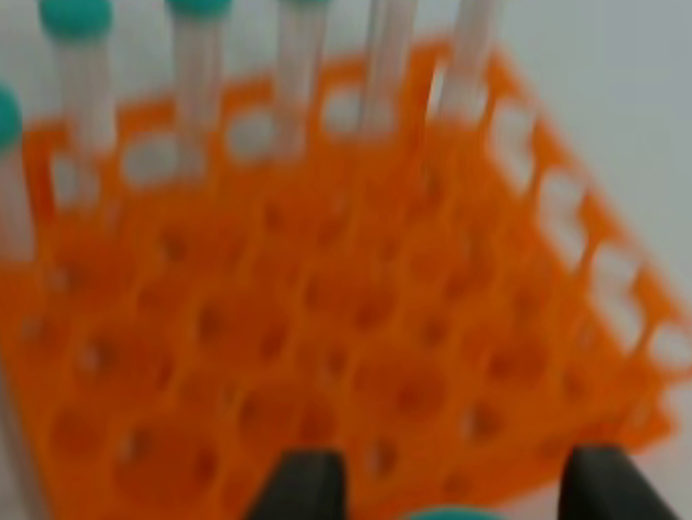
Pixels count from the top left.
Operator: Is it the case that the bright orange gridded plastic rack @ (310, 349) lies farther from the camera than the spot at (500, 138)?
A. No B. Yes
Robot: A
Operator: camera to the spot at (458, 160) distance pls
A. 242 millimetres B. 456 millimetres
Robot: B
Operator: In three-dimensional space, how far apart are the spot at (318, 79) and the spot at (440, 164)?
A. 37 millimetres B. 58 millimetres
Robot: B
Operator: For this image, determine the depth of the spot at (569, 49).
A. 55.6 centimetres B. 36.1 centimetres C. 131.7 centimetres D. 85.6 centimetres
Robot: A
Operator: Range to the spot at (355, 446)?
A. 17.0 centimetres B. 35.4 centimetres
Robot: B
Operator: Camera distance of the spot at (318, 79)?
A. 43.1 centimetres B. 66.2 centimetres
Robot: A
